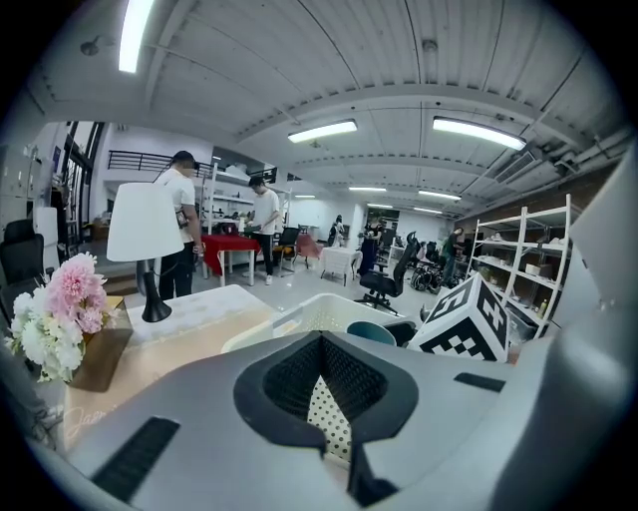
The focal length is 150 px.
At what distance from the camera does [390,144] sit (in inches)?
90.14

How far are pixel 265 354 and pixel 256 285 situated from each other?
97.87 inches

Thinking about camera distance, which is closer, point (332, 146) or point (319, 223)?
point (332, 146)

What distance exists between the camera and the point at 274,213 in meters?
2.170

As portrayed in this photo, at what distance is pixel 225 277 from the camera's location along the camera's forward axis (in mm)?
2362

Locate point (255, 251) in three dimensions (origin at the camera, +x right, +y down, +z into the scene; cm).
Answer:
(-96.4, -11.8, 221.8)

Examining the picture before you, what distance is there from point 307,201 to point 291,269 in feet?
10.245

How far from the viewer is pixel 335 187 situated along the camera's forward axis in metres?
4.904

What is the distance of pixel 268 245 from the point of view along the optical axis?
2296 millimetres

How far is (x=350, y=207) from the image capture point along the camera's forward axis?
4.862m

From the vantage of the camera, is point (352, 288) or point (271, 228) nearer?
point (271, 228)

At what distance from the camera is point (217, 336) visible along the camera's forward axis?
312 mm

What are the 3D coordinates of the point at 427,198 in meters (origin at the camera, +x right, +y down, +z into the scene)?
(3.570, -1.991, 4.128)

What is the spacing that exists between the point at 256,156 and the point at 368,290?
401.7 cm

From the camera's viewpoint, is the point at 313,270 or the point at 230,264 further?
the point at 313,270

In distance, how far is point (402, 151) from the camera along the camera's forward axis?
2428 millimetres

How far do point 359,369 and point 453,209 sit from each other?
6196 mm

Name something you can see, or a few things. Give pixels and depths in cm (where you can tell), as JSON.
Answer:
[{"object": "cup", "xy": [371, 332]}, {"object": "basket", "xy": [300, 314], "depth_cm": 26.7}]
